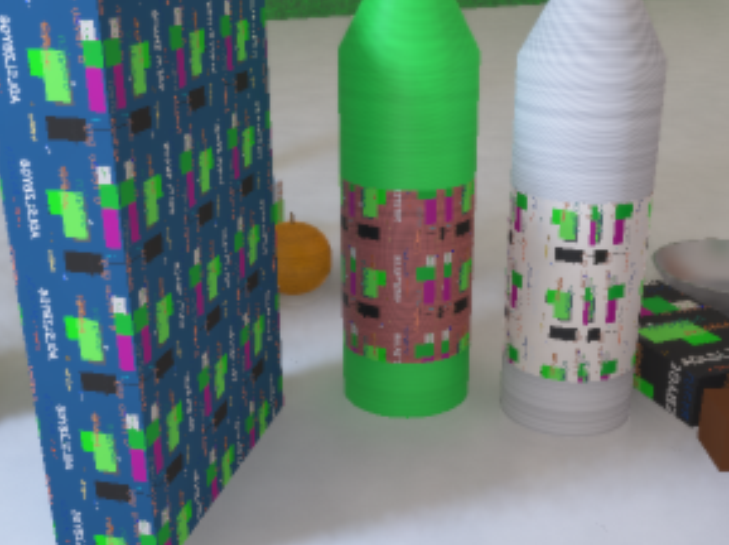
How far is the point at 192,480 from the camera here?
19.59 inches

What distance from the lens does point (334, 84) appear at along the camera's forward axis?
6.472 feet

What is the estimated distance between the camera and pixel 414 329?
595mm

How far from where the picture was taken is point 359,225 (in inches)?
23.04

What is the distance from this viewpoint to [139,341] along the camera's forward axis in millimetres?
429

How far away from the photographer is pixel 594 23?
0.514m

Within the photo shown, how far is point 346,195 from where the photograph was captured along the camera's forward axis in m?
0.590
